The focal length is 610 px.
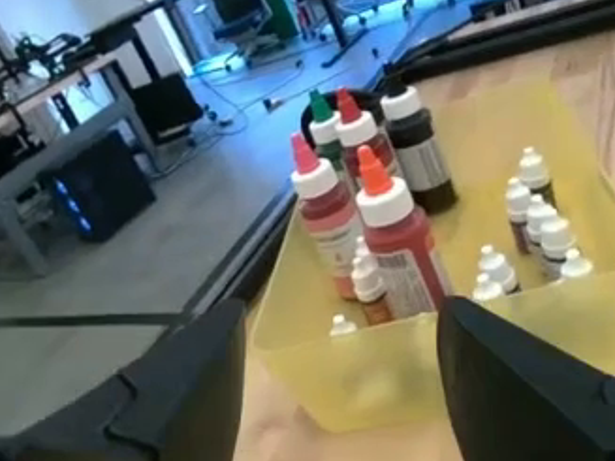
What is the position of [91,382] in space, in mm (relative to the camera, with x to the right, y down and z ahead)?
(-806, 567, 2247)

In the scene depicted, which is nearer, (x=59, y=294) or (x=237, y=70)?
(x=59, y=294)

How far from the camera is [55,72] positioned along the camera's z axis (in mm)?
3987

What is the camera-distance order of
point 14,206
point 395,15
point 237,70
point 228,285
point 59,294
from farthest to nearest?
point 237,70 > point 395,15 > point 14,206 > point 59,294 > point 228,285

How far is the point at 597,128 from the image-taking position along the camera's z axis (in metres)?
0.485

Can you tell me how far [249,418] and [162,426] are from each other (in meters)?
0.313

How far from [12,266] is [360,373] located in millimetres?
4127

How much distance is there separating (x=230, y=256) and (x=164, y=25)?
3317 mm

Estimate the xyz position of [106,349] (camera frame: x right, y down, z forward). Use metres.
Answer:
(-0.807, 0.475, 2.421)

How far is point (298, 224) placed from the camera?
424 millimetres

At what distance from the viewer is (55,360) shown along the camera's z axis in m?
2.522

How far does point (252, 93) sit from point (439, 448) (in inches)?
188.96

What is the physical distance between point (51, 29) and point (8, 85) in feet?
3.220

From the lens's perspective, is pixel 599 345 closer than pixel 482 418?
No

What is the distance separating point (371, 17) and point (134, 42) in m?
1.891

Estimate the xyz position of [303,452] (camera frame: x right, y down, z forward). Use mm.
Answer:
(-2, 116, 321)

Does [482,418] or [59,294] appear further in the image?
[59,294]

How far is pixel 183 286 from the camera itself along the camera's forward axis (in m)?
2.640

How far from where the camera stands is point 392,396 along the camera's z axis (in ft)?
0.978

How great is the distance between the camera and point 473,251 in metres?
0.413

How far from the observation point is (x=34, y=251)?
11.669ft

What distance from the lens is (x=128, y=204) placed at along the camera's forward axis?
148.34 inches

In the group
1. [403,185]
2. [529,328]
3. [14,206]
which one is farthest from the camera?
[14,206]
